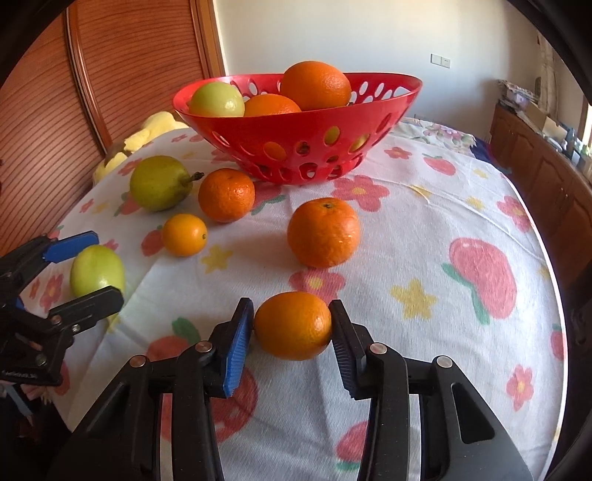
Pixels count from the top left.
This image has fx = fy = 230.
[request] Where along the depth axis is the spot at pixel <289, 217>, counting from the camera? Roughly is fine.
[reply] approximately 19 centimeters
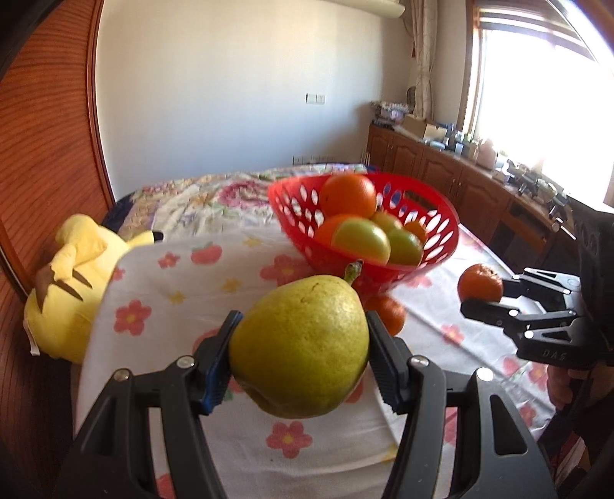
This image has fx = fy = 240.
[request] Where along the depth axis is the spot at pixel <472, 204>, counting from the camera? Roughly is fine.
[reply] approximately 119 centimeters
